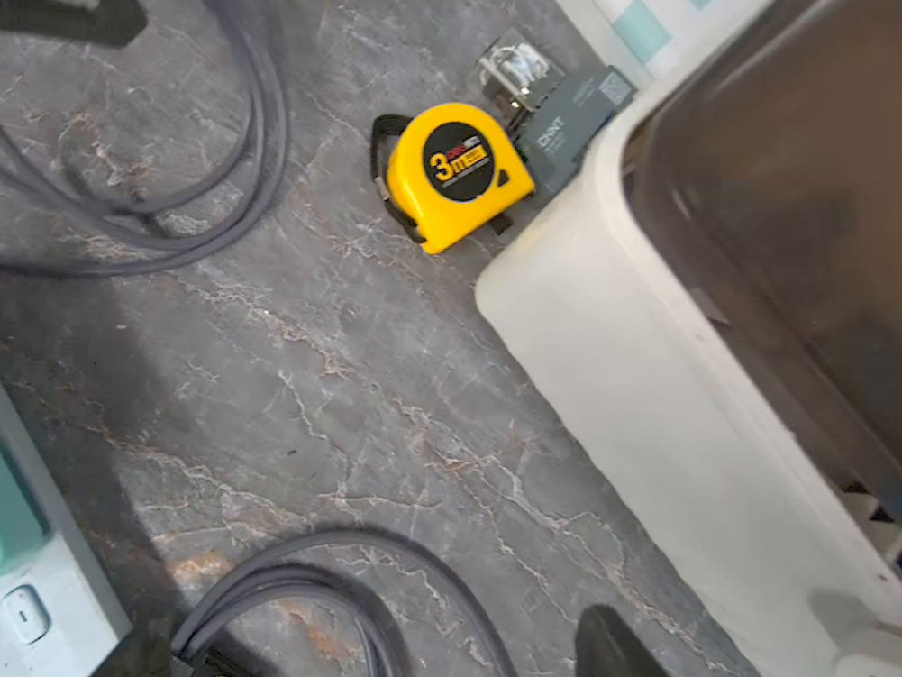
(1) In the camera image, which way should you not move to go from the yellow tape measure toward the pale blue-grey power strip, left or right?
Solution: right
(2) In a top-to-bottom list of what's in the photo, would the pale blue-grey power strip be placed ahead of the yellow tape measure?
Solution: no
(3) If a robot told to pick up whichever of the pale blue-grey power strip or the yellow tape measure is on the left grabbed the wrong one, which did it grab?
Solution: the yellow tape measure
